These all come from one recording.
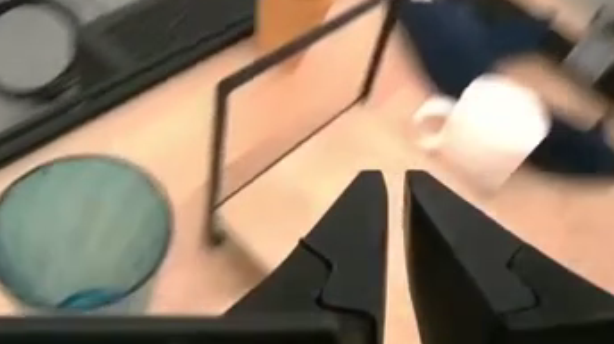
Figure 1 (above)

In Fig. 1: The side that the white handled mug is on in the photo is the right.
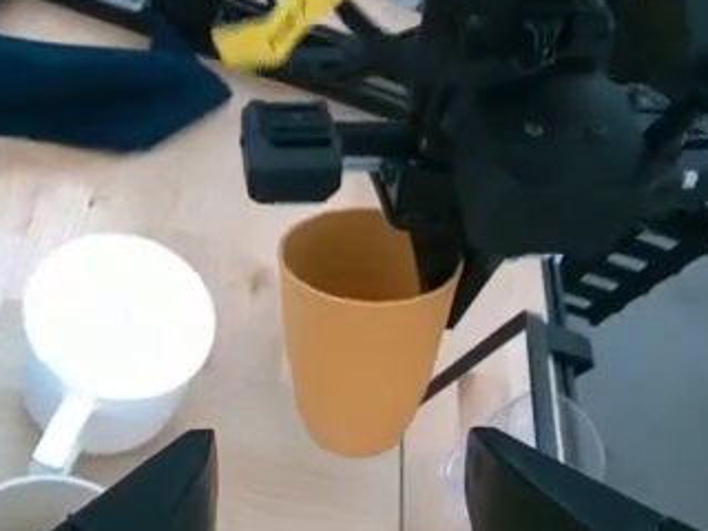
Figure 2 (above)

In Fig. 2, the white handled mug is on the left.
